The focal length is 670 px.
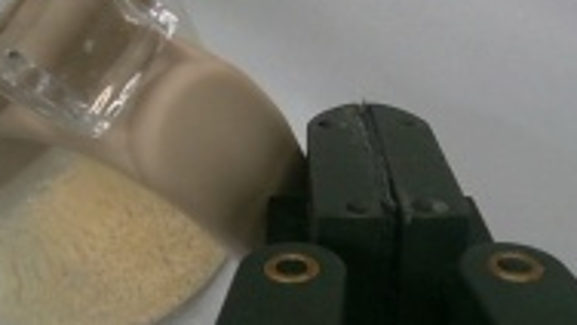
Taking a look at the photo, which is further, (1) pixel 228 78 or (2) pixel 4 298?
(2) pixel 4 298

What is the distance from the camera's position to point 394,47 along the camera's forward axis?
0.17 meters

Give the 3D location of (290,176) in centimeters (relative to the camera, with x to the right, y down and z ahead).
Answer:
(0.0, 0.2, 8.2)

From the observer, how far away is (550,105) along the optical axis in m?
0.16

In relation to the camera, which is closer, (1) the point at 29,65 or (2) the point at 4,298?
(1) the point at 29,65

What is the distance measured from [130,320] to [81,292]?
0.58 inches

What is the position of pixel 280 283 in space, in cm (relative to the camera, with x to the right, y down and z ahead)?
(-0.1, 1.2, 6.8)

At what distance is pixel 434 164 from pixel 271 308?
0.109ft

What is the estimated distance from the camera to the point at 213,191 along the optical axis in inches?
2.68

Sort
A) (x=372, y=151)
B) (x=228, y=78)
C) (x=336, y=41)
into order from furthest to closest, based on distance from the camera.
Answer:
(x=336, y=41) > (x=372, y=151) > (x=228, y=78)

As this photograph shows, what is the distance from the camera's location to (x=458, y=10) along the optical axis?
0.577 ft

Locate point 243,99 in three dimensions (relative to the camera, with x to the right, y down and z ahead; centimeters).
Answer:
(-0.4, -0.6, 6.7)

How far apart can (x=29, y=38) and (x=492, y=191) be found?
114 millimetres

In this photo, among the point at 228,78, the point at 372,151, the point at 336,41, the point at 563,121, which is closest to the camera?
the point at 228,78

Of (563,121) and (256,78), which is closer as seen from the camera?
(563,121)

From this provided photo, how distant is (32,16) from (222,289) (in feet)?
0.33

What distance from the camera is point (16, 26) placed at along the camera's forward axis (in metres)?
0.07

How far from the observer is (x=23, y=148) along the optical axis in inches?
3.29

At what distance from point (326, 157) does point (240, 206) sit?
19 millimetres

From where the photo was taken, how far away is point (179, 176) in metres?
0.08

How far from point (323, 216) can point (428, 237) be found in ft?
0.04

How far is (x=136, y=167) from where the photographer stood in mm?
75

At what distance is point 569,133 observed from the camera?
154mm
